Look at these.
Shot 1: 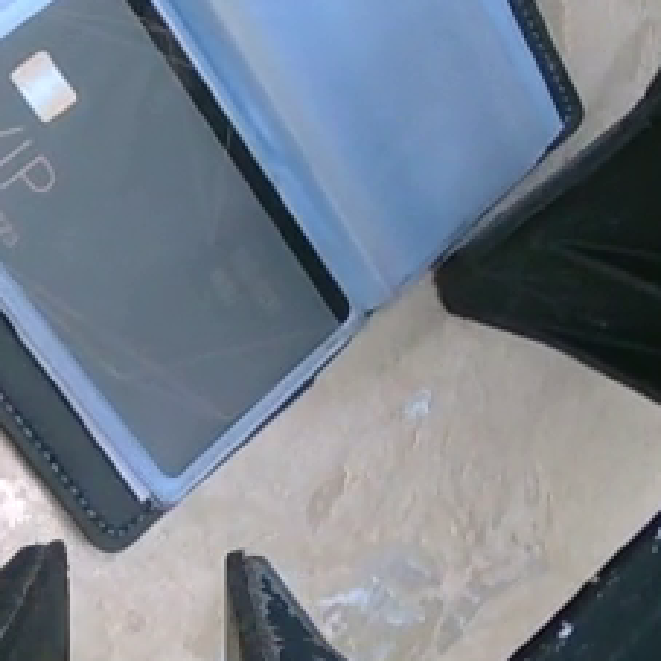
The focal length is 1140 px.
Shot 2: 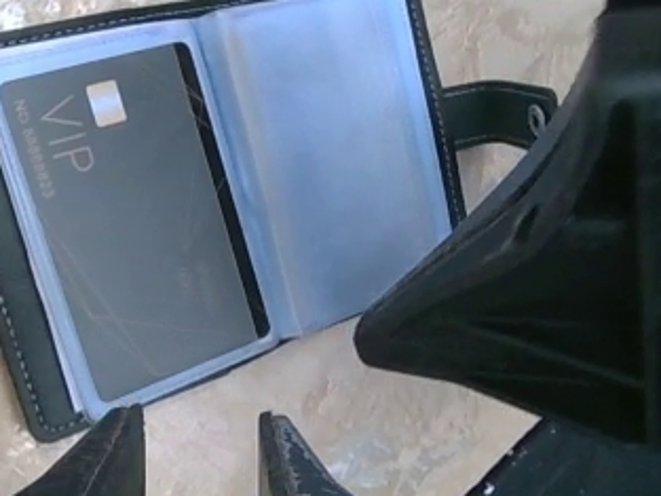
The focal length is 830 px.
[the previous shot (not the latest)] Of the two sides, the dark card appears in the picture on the left.
